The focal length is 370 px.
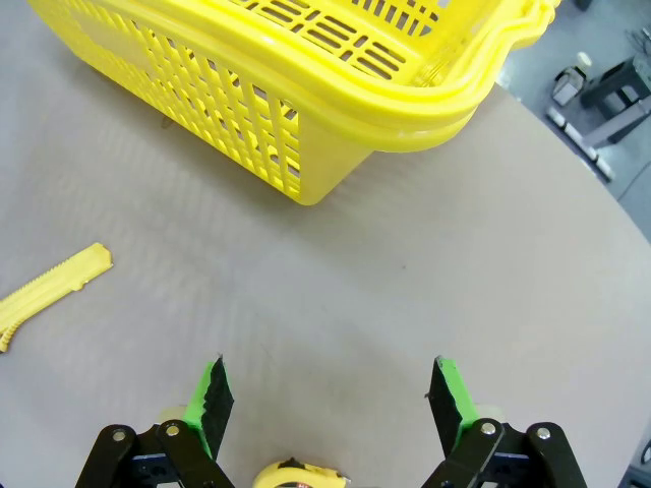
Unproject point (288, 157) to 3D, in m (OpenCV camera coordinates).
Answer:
(-0.017, -0.045, 0.168)

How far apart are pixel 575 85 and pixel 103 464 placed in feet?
6.753

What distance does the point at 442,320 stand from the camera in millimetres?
262

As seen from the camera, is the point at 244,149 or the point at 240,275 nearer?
the point at 244,149

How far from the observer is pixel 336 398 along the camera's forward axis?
24.2 centimetres

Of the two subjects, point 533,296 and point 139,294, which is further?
point 533,296

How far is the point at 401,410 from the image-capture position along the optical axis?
0.808 ft

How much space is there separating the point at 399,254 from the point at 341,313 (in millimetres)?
61

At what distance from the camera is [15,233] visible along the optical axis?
22.8cm

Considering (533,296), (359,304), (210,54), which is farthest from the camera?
(533,296)

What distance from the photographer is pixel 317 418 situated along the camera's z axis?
0.780 feet

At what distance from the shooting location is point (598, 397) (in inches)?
10.70

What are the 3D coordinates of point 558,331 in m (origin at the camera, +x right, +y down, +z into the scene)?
(0.205, 0.068, 0.276)

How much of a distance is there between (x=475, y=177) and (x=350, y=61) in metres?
0.146

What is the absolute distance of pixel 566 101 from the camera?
1.478 m

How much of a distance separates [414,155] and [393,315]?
0.128 meters

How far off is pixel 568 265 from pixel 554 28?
2.331 meters

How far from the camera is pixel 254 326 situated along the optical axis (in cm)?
24.4

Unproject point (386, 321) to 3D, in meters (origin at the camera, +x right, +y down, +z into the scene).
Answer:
(0.043, 0.048, 0.257)

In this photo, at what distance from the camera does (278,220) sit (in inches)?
10.23

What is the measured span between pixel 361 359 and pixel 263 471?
105 millimetres

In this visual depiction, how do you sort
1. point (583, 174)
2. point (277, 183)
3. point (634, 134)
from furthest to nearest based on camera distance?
point (634, 134) > point (583, 174) > point (277, 183)
